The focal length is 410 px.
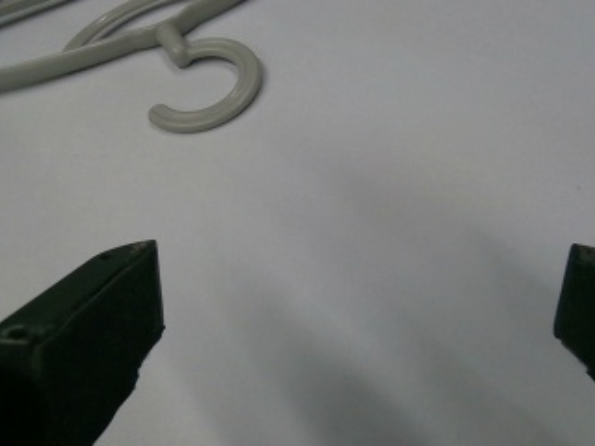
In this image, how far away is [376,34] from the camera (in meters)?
0.22

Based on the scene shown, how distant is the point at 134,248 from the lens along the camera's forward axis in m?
0.08

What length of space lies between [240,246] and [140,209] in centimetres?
5.2

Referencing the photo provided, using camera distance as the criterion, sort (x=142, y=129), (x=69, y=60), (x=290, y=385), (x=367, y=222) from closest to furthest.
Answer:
(x=290, y=385)
(x=367, y=222)
(x=142, y=129)
(x=69, y=60)

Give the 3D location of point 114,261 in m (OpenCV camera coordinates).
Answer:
(-0.034, 0.007, 0.077)

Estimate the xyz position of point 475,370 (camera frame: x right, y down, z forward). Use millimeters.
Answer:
(55, 46, 123)

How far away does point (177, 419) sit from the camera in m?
0.13

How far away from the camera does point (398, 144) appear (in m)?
0.18

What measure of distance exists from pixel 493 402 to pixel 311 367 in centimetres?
5.6

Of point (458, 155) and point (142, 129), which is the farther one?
point (142, 129)

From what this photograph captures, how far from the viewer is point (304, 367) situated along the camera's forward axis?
0.13 metres

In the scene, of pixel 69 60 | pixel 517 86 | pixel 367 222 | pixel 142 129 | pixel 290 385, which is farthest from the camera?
pixel 69 60

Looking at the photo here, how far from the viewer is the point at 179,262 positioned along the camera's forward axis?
16.2 cm

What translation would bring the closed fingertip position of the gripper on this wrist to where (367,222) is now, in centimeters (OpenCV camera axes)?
(1.3, -0.7, 4.6)

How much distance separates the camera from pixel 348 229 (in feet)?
0.52

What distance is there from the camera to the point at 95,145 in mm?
207

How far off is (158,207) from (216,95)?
7.0cm

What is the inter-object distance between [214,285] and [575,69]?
7.55 inches

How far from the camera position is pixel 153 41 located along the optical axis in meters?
0.24

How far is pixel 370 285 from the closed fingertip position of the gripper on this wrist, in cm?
3.8

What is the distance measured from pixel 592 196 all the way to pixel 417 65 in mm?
102

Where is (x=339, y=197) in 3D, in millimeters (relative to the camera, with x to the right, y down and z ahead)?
(17, -10, 166)

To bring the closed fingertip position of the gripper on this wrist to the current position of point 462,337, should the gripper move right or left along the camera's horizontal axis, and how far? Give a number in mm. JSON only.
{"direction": "right", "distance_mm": 39}

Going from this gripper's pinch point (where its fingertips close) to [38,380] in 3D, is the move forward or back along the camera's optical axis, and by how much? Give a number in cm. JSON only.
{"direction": "back", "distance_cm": 5.7}

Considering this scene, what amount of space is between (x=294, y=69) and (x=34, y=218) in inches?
5.68

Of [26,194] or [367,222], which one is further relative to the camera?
[26,194]

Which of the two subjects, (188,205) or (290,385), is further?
(188,205)
